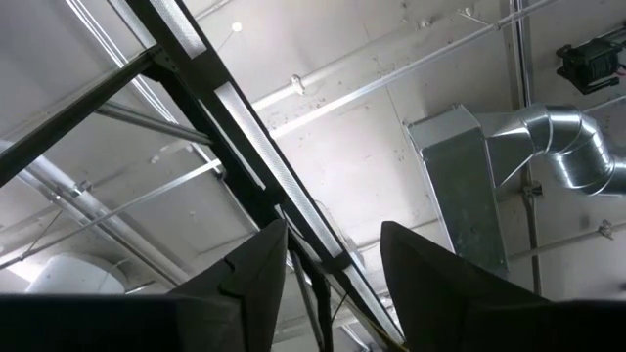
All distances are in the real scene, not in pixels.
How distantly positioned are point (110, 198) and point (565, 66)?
3.188 m

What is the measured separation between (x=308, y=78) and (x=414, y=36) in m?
0.642

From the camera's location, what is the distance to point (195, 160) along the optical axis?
7.373ft

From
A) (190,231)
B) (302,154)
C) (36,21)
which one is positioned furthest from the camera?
(190,231)

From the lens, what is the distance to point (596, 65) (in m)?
1.542

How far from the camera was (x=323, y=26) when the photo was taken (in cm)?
172.8

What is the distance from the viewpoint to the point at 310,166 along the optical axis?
2.346 metres

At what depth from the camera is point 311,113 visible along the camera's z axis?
6.692 feet

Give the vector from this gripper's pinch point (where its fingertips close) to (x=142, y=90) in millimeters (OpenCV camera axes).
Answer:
(-907, -477, 1548)

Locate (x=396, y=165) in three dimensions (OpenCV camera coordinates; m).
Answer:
(0.613, -0.087, 2.322)

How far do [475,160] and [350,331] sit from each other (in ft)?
7.517

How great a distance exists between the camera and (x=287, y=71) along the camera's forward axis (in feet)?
6.198

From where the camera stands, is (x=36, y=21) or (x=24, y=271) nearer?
(x=36, y=21)

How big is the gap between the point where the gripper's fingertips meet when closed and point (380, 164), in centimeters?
226.6

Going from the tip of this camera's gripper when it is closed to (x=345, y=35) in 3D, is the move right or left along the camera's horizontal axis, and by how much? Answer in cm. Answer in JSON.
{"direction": "right", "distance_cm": 17.3}

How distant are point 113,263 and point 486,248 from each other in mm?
3301

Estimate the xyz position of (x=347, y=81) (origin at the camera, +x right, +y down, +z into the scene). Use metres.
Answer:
(0.214, -0.586, 1.937)

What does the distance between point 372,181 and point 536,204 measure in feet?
4.354

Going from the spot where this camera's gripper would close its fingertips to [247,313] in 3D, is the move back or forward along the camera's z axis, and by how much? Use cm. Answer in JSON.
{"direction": "back", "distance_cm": 5.1}

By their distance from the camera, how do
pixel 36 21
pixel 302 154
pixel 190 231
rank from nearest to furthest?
pixel 36 21
pixel 302 154
pixel 190 231

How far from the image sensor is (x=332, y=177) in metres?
2.396

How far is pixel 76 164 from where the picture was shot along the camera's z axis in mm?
2293

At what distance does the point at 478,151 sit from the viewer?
1839mm

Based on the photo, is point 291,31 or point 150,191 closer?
point 291,31

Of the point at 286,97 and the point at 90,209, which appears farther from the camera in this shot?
the point at 90,209

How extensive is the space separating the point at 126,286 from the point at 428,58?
3.548 meters

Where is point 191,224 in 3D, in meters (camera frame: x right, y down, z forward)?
(-1.043, 0.402, 2.718)
